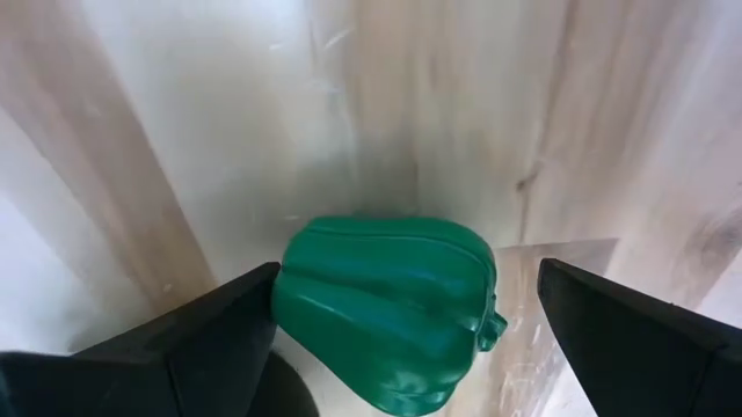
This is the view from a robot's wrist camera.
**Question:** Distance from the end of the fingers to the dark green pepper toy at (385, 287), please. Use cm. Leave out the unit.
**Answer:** 2.1

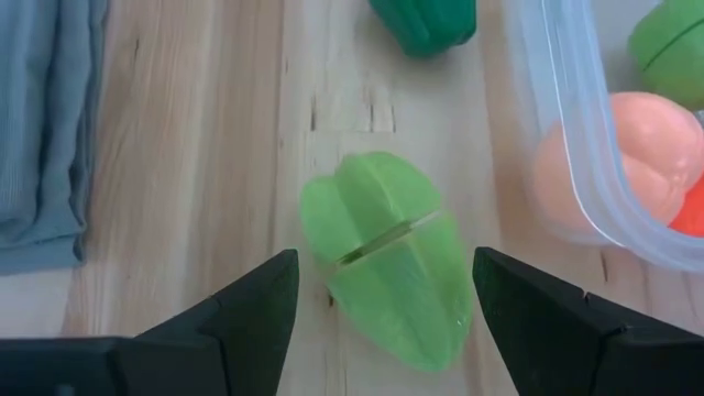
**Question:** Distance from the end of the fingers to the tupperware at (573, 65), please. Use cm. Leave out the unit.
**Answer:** 7.7

